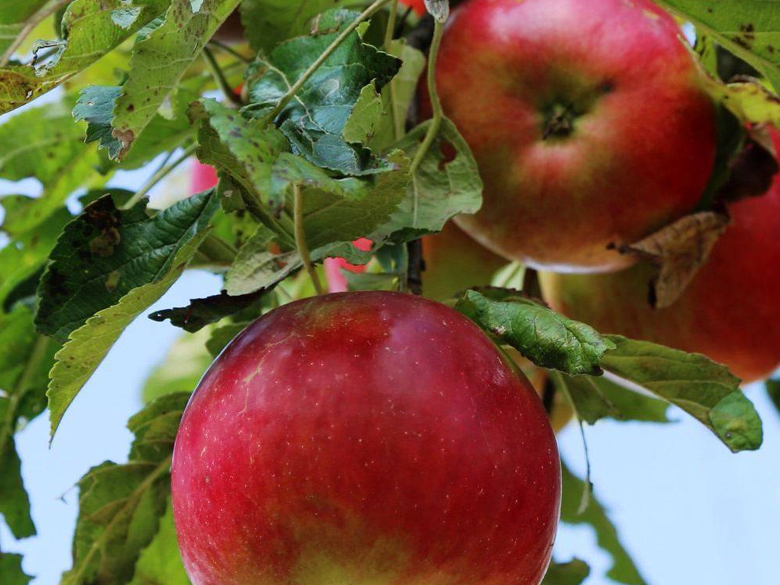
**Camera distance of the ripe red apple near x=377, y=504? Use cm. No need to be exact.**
The camera depth at the ripe red apple near x=377, y=504 is 39 centimetres.

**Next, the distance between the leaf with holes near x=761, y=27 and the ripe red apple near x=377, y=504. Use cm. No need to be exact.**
The distance of the leaf with holes near x=761, y=27 from the ripe red apple near x=377, y=504 is about 13 centimetres.

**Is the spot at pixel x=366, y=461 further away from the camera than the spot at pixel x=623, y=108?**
No

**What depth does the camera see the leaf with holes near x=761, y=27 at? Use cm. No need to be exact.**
The range from the camera to the leaf with holes near x=761, y=27 is 44 centimetres.

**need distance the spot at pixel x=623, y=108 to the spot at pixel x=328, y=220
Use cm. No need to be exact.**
The straight-line distance between the spot at pixel x=623, y=108 and the spot at pixel x=328, y=220 is 8 centimetres.

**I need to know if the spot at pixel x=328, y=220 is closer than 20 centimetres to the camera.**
No

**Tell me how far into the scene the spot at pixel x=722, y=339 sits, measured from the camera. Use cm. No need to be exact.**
Along the camera's viewing axis, the spot at pixel x=722, y=339 is 54 centimetres out.

